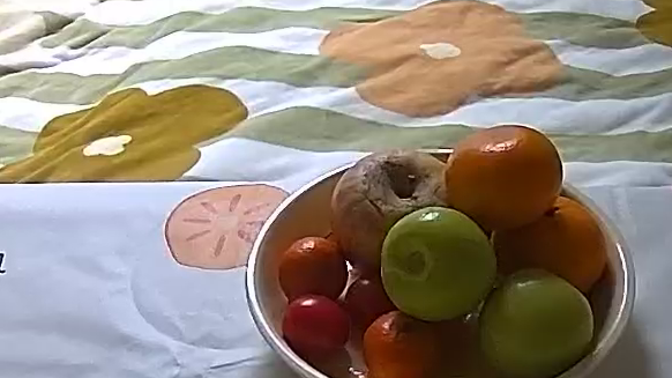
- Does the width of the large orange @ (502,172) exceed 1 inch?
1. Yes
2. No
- 1.
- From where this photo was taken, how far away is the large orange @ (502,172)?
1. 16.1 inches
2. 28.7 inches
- 1.
